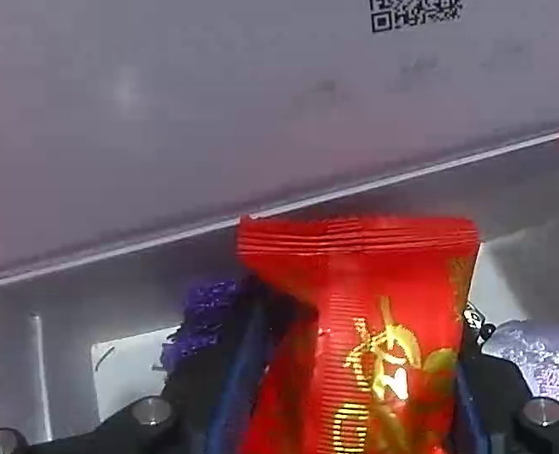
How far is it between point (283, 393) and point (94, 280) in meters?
0.052

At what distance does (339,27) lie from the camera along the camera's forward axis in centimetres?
8.6

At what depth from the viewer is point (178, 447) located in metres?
0.075

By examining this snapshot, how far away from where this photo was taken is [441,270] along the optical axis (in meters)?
0.095

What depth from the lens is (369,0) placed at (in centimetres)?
8.3

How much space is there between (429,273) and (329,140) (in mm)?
33

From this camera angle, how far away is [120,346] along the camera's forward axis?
0.512ft

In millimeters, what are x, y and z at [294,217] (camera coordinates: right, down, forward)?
(3, -2, 114)

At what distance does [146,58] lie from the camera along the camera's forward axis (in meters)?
0.085

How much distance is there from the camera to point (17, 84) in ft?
0.272

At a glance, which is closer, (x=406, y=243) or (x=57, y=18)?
(x=57, y=18)

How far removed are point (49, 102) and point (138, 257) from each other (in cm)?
4.1

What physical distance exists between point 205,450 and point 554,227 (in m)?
0.131

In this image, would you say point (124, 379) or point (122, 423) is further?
point (124, 379)

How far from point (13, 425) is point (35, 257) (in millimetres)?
40

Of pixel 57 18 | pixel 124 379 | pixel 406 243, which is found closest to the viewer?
pixel 57 18

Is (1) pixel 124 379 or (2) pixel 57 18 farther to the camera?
(1) pixel 124 379

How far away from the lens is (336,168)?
10.8cm

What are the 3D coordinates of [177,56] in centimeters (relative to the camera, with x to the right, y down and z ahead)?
(-1.8, -2.9, 8.5)

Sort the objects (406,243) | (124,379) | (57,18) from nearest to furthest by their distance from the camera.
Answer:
(57,18)
(406,243)
(124,379)

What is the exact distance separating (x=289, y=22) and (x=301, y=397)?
0.066m

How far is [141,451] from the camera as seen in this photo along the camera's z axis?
0.071 meters

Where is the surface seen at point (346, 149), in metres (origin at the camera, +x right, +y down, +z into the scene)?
(0.014, -0.016, 0.105)
